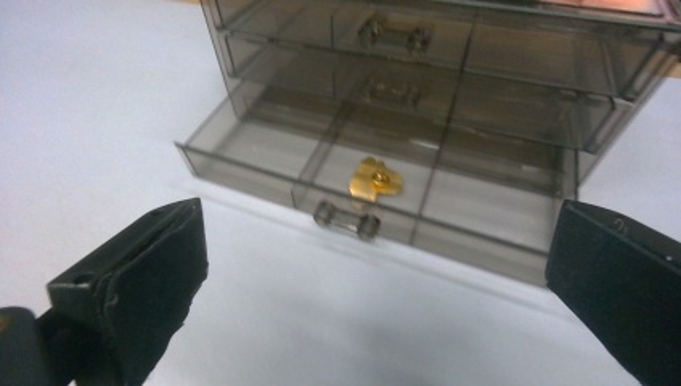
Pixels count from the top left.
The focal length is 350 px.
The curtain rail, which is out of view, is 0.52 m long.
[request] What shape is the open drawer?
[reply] The open drawer is a shallow rectangle.
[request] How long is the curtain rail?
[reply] 0.52 m
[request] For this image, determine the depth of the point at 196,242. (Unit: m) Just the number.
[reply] 0.079
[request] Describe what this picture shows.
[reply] A smoky see-through drawer unit sits on a white surface with its bottom drawer pulled open and a small gold-coloured metal piece inside, while two dark gripper fingers reach in from the sides.
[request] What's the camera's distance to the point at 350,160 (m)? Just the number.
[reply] 0.241
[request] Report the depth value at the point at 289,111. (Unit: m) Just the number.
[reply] 0.246
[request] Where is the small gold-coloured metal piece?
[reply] In the open bottom drawer
